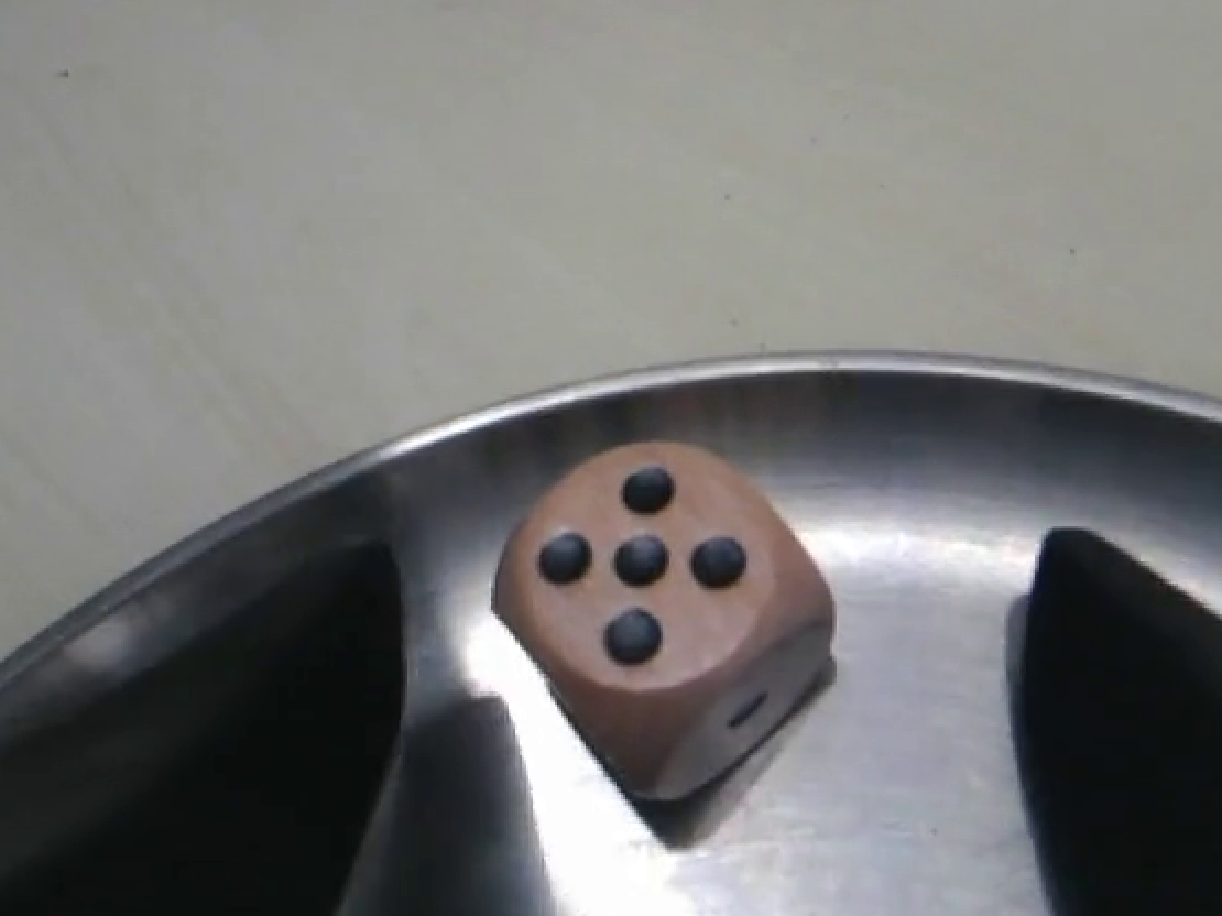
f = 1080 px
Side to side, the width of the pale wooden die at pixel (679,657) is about 29 millimetres.
